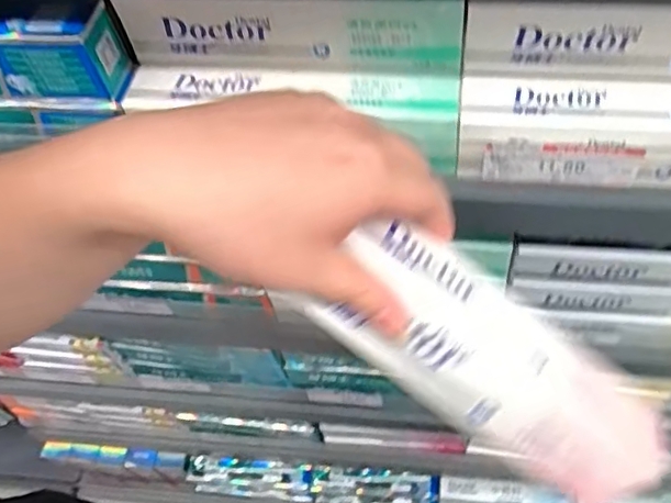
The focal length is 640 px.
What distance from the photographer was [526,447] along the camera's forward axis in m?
0.344

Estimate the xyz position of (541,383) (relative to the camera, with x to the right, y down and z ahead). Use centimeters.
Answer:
(10.7, 6.8, 32.4)

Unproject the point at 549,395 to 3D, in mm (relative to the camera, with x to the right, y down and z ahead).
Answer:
(111, 75, 326)

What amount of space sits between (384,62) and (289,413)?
618 mm

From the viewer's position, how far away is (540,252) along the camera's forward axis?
50.8cm

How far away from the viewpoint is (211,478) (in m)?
1.195

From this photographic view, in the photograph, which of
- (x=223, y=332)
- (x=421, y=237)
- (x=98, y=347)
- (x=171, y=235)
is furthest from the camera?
(x=98, y=347)

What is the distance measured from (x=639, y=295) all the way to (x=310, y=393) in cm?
46.8

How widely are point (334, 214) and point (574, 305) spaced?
0.384 metres

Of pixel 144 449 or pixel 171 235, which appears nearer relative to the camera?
pixel 171 235

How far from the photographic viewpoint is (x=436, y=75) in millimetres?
427

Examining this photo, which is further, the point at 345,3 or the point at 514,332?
the point at 345,3

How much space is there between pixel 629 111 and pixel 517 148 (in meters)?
0.074

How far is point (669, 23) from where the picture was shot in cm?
36.4

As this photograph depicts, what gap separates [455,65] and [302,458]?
2.850 feet

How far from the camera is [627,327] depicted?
1.932ft

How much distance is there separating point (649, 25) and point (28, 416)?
1.135 meters

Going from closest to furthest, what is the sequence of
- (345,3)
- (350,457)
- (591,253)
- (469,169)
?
1. (345,3)
2. (469,169)
3. (591,253)
4. (350,457)

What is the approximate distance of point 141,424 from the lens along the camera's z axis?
1.091m

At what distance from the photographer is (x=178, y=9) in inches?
16.65

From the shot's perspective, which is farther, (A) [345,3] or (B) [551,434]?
(A) [345,3]

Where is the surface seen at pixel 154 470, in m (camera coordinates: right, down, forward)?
(-0.328, 0.400, 1.213)

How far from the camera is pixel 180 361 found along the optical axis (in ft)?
2.839
